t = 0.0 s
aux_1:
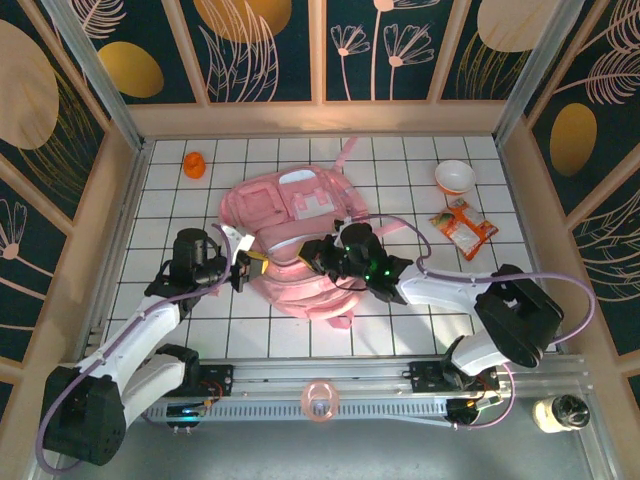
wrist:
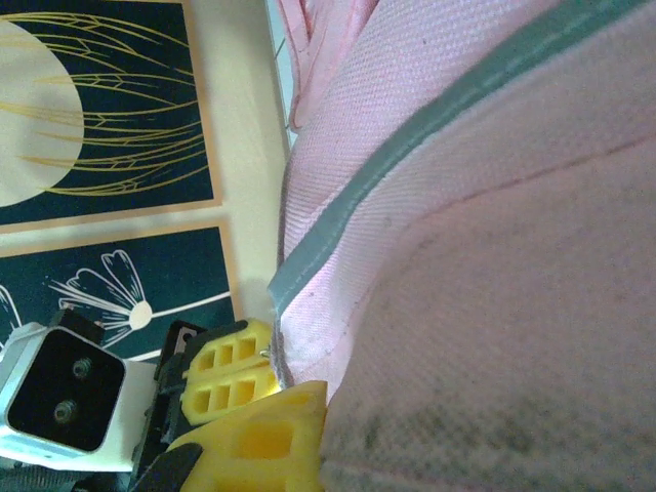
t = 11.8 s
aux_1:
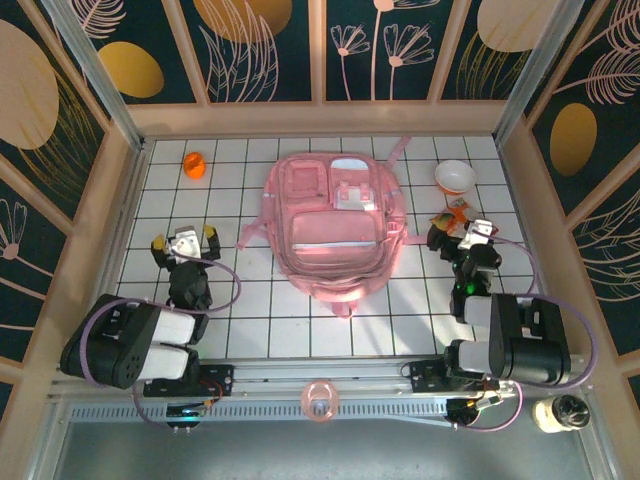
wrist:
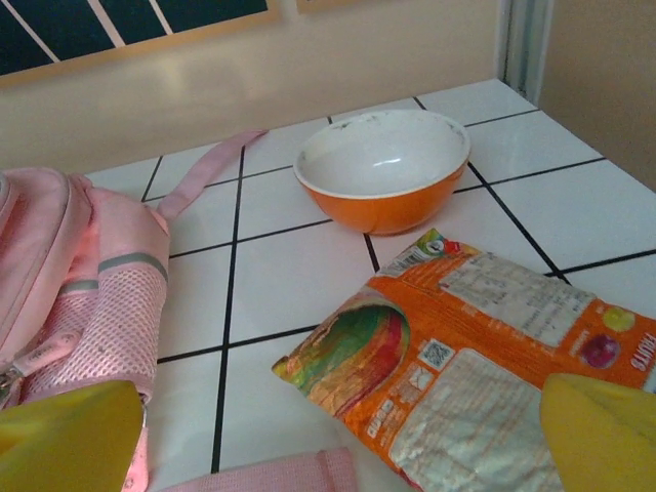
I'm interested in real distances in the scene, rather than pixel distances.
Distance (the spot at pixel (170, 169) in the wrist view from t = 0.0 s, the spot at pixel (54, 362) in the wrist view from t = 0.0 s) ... 49.6 cm
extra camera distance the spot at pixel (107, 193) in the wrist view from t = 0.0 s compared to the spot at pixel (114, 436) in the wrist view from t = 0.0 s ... 40.0 cm
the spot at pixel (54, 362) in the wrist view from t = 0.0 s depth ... 16.3 cm
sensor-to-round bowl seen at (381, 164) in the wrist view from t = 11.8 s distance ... 31.6 cm
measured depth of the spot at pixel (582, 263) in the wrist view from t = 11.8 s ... 23.6 cm
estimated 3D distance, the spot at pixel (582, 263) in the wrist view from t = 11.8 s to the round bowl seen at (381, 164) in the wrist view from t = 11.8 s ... 15.3 cm
